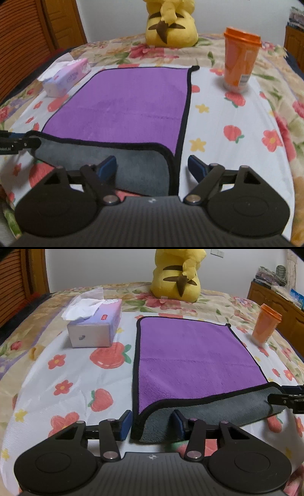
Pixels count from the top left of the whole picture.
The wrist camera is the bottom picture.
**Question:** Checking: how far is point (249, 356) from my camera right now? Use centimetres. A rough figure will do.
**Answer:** The camera is 30 centimetres from point (249, 356).

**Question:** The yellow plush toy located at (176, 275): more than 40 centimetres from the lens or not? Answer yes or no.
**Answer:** yes

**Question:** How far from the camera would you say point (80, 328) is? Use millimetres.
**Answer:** 234 millimetres.

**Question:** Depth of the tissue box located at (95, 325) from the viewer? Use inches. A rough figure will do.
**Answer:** It's about 9 inches away.

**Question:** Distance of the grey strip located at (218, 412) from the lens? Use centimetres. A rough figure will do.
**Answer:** 17 centimetres from the camera.

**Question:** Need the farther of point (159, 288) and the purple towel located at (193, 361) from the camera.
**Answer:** Point (159, 288) is more distant.

